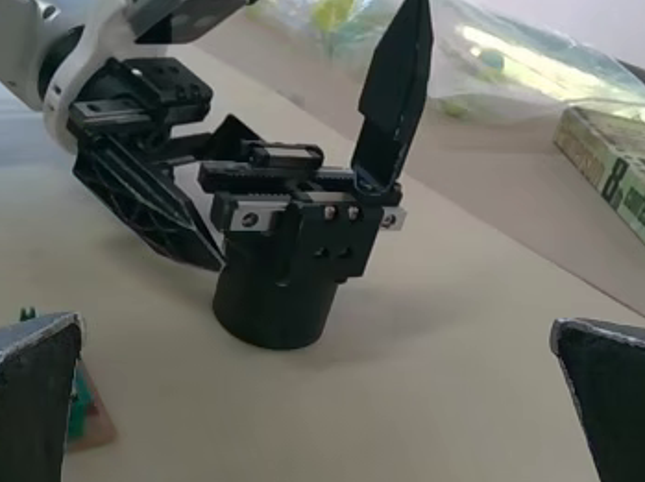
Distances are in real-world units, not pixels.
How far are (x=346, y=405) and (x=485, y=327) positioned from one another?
0.337 ft

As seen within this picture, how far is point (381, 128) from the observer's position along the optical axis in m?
0.276

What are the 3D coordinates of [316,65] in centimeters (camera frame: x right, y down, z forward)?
(-0.5, -16.5, 68.9)

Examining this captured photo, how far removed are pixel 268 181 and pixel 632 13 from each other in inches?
33.44

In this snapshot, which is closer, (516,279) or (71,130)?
(71,130)

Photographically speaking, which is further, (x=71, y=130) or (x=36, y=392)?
(x=71, y=130)

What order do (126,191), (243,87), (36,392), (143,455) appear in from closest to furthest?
(36,392), (143,455), (126,191), (243,87)

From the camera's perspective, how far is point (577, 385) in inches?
3.95

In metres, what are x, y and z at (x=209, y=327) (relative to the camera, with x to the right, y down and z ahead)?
(-0.044, 0.034, 0.283)

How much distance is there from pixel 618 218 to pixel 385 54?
330 mm

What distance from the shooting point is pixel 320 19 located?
72.5 centimetres

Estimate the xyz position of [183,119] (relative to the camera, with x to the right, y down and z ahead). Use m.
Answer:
(-0.061, -0.054, 0.321)

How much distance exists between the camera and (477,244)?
16.69 inches

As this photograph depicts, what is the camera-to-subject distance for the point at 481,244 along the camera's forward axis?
426mm

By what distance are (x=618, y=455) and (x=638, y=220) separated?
469mm

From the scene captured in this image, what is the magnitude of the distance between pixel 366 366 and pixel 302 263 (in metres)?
0.054

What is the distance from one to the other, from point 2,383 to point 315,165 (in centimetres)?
21.7

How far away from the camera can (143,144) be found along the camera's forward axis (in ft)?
1.015

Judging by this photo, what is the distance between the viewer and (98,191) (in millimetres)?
307

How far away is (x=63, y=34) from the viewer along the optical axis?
0.332m

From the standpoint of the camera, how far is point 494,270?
398 mm

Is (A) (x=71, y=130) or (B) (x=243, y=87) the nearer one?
(A) (x=71, y=130)

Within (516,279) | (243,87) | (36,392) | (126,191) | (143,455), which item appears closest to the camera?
(36,392)
